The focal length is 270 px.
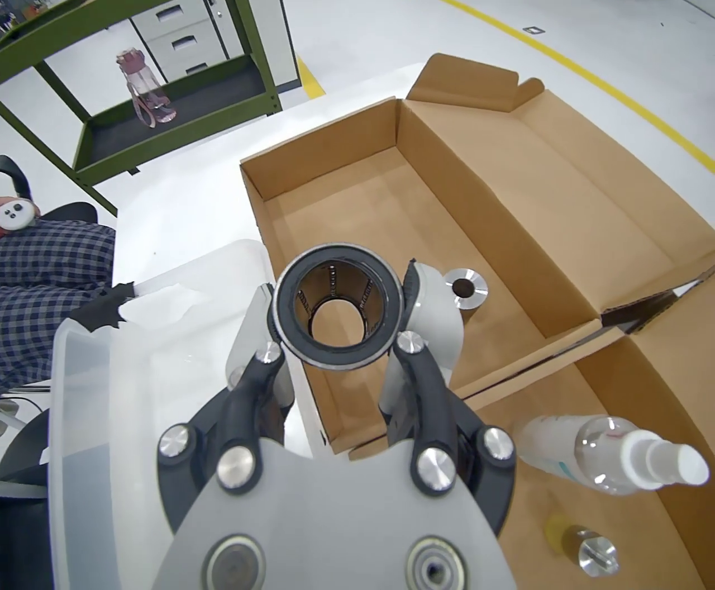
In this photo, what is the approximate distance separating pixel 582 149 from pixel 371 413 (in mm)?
429

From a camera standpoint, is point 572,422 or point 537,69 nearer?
point 572,422

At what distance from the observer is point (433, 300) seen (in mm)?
100

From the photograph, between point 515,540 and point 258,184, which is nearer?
point 515,540

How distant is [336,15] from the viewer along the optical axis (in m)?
2.05

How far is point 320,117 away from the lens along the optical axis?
0.43 metres

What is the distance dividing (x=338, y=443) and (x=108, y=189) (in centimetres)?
186.5

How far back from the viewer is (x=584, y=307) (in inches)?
7.41

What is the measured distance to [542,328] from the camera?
23.7 centimetres

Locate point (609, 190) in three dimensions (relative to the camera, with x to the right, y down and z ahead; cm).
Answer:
(32.8, -11.6, 30.5)

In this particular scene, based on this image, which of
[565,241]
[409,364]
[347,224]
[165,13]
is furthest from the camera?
[165,13]

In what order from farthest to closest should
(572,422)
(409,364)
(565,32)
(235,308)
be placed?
1. (565,32)
2. (235,308)
3. (572,422)
4. (409,364)

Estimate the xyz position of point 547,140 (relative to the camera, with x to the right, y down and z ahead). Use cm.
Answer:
(28.3, -20.3, 35.3)

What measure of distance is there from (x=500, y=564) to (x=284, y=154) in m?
0.37

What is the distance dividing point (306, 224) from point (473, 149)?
0.685ft

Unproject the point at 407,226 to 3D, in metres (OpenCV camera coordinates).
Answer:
(0.070, -0.068, 0.314)

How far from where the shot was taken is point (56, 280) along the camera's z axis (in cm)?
49.5

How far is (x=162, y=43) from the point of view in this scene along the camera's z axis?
129.7 cm

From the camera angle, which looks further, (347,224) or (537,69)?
(537,69)

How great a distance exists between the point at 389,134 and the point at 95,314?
0.38 metres

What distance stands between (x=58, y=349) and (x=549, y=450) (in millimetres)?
376

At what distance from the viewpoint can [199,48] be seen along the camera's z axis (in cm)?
137.3

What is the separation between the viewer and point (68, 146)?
67.78 inches
